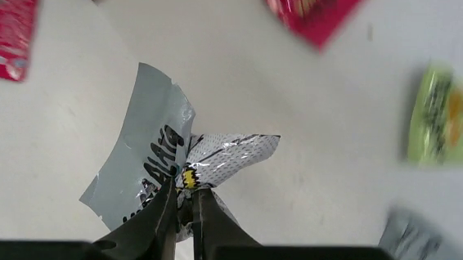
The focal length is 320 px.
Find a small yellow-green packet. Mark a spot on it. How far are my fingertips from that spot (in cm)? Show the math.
Where the fingertips would meet: at (187, 186), depth ≈ 14.9 cm
Small yellow-green packet: at (436, 123), depth ≈ 27.5 cm
Ahead = object depth − fingertip depth = 27.5 − 14.9 = 12.6 cm
Right of the fingertips ≈ 21.0 cm
Down from the fingertips ≈ -4.0 cm
Total distance = √(ahead² + right² + down²) = √(12.6² + 21.0² + (-4.0)²) = 24.8 cm
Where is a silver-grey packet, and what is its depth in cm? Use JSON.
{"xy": [429, 258], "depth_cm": 26.8}
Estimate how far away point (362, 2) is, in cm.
30.2
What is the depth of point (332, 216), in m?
0.292
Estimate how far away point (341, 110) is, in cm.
29.8
